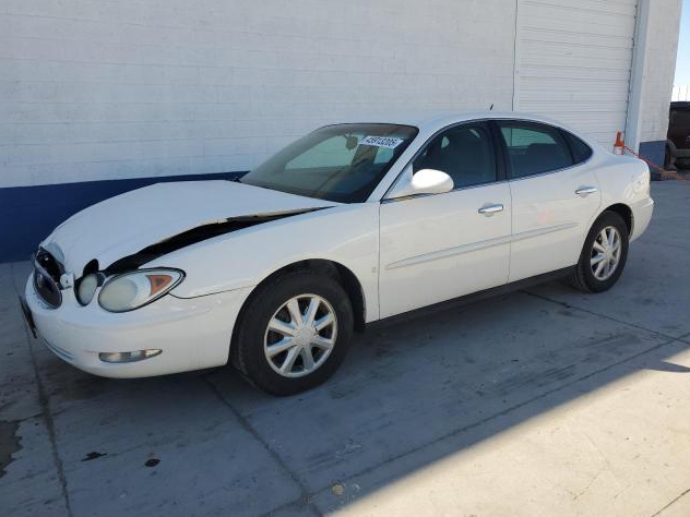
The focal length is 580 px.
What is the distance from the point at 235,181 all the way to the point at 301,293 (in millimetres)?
1484

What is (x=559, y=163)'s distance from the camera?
4.39 metres

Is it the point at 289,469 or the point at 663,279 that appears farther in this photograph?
the point at 663,279

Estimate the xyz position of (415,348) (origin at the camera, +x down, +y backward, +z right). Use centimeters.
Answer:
(60, -386, 47)

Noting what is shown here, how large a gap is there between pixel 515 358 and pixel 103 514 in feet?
8.15

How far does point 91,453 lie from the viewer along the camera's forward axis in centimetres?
277

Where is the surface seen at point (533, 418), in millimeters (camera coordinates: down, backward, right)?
(816, -2963, 961)

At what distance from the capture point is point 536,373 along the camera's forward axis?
11.3 feet

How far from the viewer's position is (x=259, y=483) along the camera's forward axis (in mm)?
2512

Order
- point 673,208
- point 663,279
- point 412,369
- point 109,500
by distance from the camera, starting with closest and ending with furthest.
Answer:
point 109,500, point 412,369, point 663,279, point 673,208

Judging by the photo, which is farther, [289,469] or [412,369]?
[412,369]

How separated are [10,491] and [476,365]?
8.29 ft

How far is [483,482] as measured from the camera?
2483 mm

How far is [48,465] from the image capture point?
8.84ft

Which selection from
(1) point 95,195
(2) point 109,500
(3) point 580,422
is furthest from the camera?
(1) point 95,195

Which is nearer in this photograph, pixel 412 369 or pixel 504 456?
pixel 504 456

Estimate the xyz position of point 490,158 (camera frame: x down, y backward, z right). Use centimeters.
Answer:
(-68, -397, 100)

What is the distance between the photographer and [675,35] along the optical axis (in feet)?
41.5

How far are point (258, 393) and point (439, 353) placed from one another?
3.97ft

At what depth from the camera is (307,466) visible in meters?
2.63

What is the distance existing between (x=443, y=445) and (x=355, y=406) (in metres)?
0.57

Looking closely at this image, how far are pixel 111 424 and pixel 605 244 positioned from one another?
12.7 feet

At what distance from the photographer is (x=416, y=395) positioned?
10.7ft
